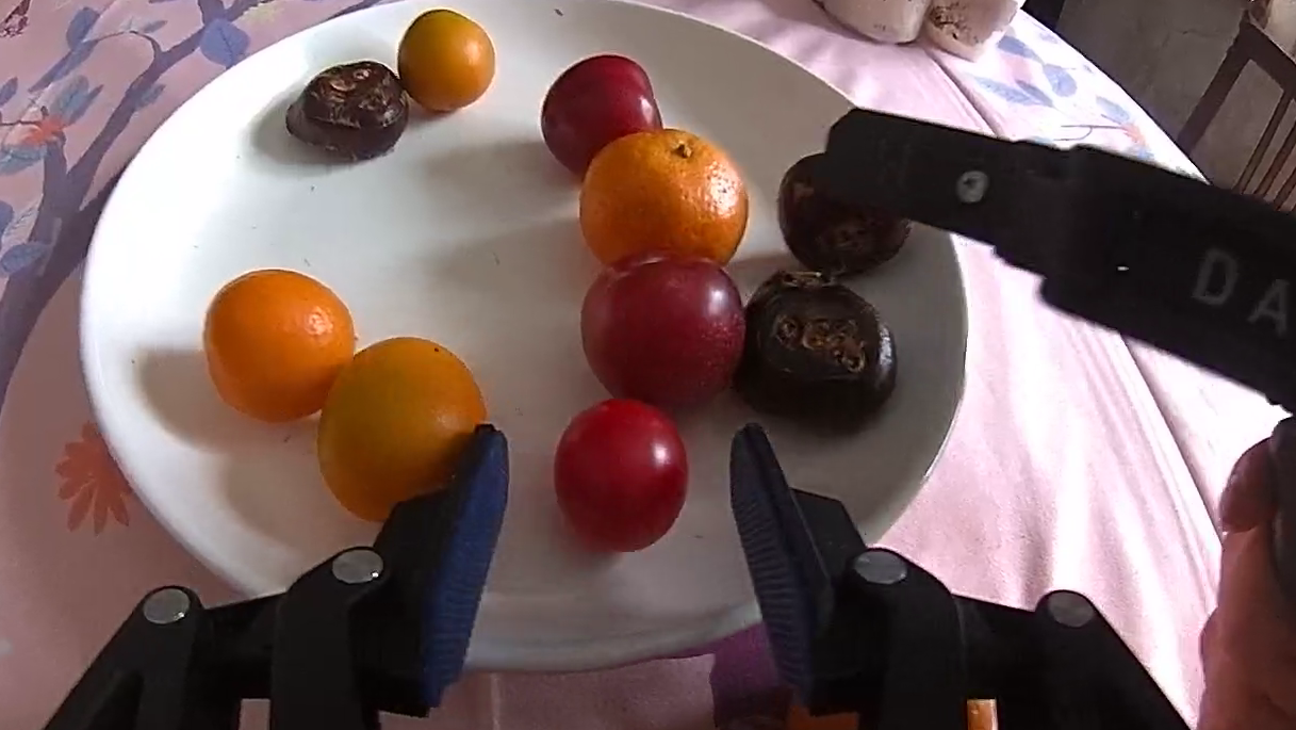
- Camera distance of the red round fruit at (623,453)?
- 11.9cm or so.
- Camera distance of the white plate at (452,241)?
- 19.7cm or so.
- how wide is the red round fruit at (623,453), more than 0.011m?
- Yes.
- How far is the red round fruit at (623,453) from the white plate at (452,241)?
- approx 10.3cm
